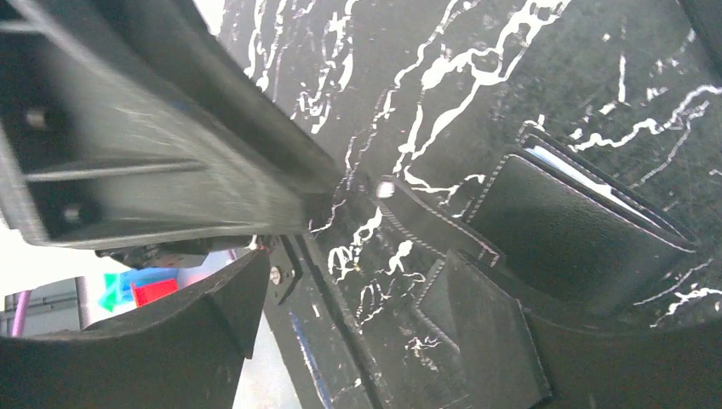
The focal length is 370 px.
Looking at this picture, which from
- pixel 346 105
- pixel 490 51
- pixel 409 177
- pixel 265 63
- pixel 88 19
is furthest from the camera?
pixel 265 63

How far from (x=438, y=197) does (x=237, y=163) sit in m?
0.14

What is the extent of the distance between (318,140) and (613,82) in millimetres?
223

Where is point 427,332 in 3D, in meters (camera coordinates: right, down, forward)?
(0.043, 0.080, 0.238)

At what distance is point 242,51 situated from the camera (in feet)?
1.43

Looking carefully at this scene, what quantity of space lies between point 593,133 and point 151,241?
6.84 inches

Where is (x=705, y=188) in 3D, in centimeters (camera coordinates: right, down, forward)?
(12.0, -0.7, 12.8)

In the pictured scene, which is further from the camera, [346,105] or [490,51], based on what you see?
[346,105]

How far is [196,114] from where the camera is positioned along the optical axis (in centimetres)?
11.0

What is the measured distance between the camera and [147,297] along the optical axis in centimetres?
75.2

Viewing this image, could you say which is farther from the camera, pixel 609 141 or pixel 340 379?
pixel 340 379

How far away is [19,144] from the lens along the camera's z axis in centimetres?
10.0

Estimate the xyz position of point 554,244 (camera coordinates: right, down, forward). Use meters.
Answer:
(0.078, 0.015, 0.148)

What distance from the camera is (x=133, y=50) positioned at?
0.361 ft

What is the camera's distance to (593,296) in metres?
0.14

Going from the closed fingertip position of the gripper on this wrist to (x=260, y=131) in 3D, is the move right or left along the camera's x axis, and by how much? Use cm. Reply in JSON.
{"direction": "left", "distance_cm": 3.4}

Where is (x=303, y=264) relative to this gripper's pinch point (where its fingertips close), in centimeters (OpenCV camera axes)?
(-5.5, 3.6, 21.4)

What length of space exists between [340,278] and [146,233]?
207 millimetres

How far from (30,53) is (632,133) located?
201 mm

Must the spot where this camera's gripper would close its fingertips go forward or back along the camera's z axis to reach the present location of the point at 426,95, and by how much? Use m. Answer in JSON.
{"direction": "forward", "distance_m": 0.072}

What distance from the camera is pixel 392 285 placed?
0.26 meters

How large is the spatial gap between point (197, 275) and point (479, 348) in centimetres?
67.0

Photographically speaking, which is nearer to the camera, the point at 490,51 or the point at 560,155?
the point at 560,155

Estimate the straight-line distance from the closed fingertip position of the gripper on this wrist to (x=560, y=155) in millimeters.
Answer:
100

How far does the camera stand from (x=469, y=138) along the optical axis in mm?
201

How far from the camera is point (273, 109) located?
0.14m

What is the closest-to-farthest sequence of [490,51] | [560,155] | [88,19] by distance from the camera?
[88,19] → [560,155] → [490,51]
